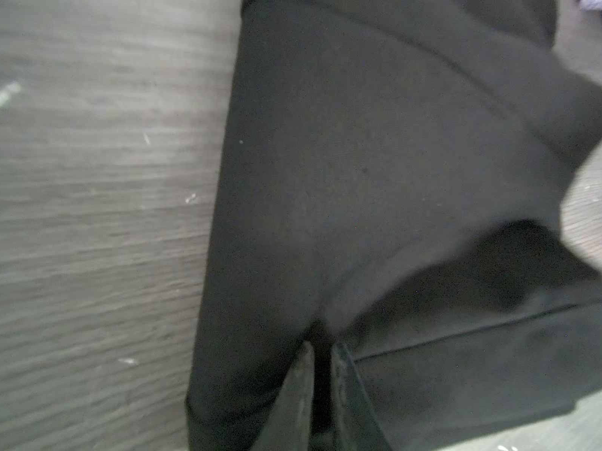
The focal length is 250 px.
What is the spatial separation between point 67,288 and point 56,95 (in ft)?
0.194

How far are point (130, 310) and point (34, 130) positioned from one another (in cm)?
6.2

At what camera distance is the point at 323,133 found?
3.89 inches

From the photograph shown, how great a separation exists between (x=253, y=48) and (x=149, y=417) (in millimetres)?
136

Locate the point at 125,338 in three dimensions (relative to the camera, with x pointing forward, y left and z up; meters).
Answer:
(0.094, 0.060, -0.036)

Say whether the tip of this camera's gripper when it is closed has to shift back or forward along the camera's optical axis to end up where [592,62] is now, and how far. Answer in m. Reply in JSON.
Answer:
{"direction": "forward", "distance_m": 0.120}

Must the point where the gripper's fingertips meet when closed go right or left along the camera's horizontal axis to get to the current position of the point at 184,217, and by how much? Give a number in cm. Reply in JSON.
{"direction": "left", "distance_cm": 5.0}

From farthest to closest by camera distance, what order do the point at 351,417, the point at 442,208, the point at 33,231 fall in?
the point at 442,208 > the point at 33,231 > the point at 351,417

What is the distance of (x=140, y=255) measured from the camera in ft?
0.313

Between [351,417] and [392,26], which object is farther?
[392,26]

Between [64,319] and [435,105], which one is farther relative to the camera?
[435,105]

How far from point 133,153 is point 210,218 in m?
0.034

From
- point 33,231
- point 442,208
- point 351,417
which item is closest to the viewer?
point 351,417

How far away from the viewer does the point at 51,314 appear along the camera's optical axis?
3.45 inches

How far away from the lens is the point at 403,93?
0.105 meters

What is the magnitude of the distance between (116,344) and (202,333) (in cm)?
2.7

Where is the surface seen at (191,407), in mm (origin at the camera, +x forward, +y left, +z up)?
(96, 39, -61)

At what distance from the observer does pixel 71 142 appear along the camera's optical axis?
89 millimetres

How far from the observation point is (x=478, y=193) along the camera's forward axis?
113 mm

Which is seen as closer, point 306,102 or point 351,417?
point 351,417

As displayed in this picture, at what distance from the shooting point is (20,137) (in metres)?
0.085

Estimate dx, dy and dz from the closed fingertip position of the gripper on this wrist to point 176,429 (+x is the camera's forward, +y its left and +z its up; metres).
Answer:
(0.003, 0.052, -0.022)

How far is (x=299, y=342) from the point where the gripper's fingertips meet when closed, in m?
0.011

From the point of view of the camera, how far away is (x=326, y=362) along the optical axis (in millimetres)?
104

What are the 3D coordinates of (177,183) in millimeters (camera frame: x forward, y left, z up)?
(99, 46, 15)

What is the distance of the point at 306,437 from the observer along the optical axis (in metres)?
0.064

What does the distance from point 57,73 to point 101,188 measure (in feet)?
0.122
